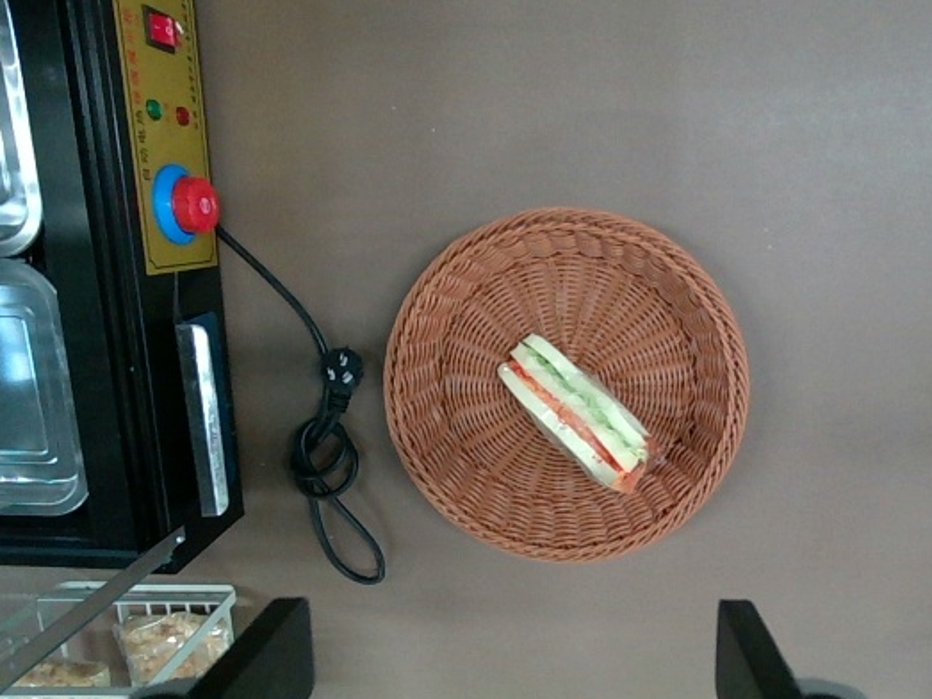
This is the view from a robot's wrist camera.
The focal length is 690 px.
offset from gripper axis to the basket weave at 592,280:
right: 3.2 cm and up: 7.1 cm
the sandwich at 576,412 left or right of hand:
right
the sandwich at 576,412 distance to camera:
51.6 cm
